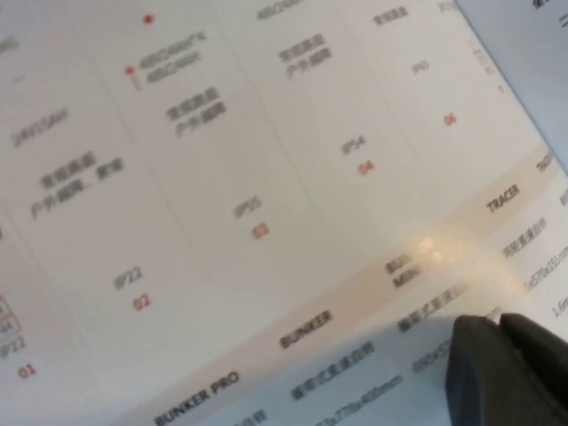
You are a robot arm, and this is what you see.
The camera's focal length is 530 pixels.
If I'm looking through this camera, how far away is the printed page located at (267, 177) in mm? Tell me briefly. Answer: 126 mm.
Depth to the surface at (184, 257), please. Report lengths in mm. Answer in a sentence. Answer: It's about 120 mm away.
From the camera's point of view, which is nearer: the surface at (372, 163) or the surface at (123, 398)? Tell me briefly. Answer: Looks like the surface at (123, 398).
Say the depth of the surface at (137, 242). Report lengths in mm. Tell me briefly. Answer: Roughly 119 mm from the viewpoint.
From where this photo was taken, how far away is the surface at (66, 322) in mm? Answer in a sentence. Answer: The camera is 112 mm from the surface at (66, 322).
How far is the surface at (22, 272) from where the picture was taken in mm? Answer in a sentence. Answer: It's about 111 mm away.
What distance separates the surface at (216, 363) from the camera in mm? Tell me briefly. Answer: Close to 119 mm.
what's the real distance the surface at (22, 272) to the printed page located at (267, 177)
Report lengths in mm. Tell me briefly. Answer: Around 56 mm, point to point.
